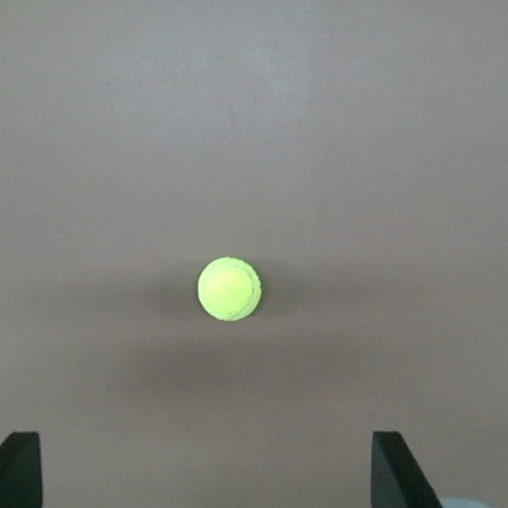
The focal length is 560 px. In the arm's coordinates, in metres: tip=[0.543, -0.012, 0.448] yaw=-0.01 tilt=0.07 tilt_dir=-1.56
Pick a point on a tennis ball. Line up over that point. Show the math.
Tennis ball: pixel (229, 288)
Going straight down, the gripper lands at: (233, 219)
Gap right in the image ≈ -0.004 m
Gap up in the image ≈ -0.063 m
Image right, in the arm's axes = (cos(yaw), sin(yaw)) = (cos(-0.01), sin(-0.01)) = (1.000, -0.010)
Image up, in the arm's axes = (-sin(yaw), cos(yaw)) = (0.010, 1.000)
Move = gap right · image right + gap up · image up = -0.004 · (1.000, -0.010) + (-0.063) · (0.010, 1.000) = (-0.005, -0.063) m
New position = tip + move = (0.543, -0.012) + (-0.005, -0.063) = (0.538, -0.075) m
Distance to move = √((-0.005)² + (-0.063)²) = 0.063 m
Lined up before the move (within 0.02 m)? 0.063 ≥ 0.02, so no
